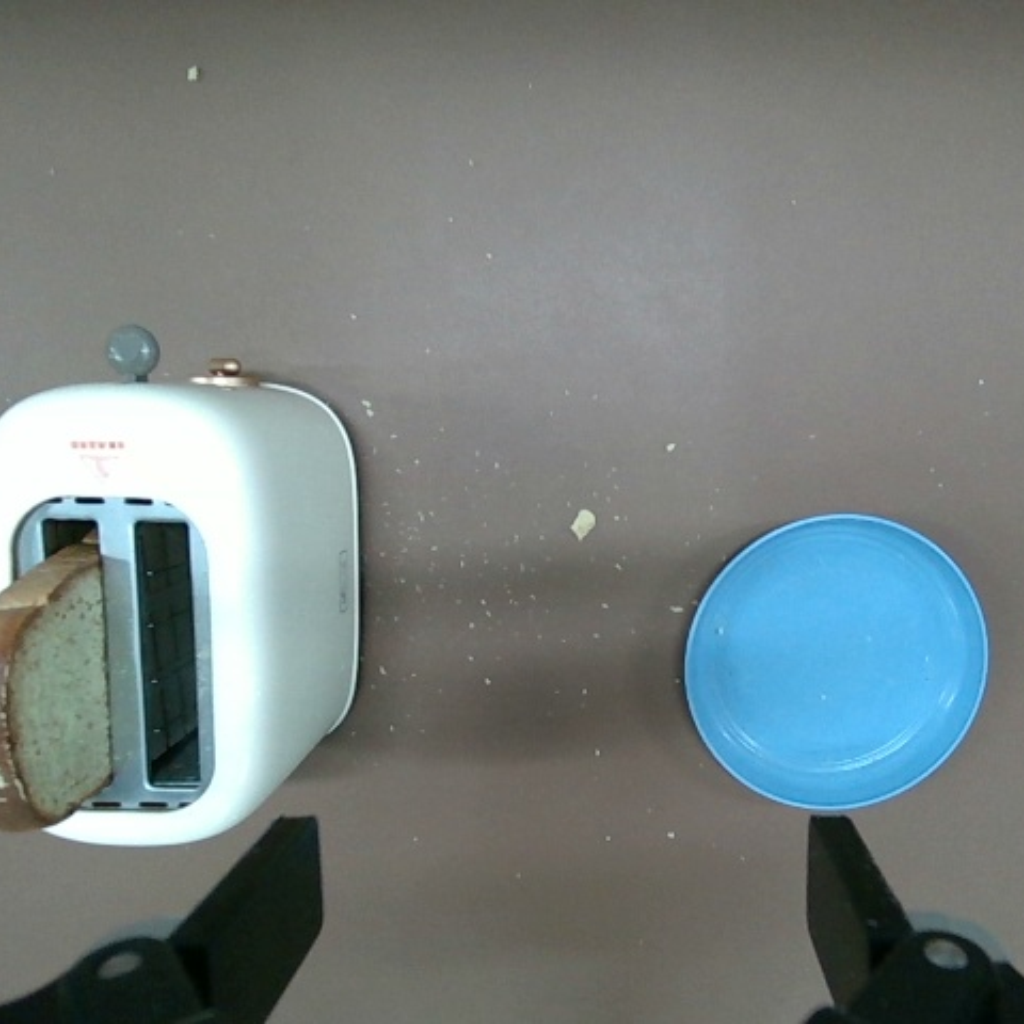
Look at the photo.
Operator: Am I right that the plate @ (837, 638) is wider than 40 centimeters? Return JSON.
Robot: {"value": false}
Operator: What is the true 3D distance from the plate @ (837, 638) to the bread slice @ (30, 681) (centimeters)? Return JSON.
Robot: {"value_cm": 44.0}
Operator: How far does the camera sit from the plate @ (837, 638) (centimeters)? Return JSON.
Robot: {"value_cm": 54.9}
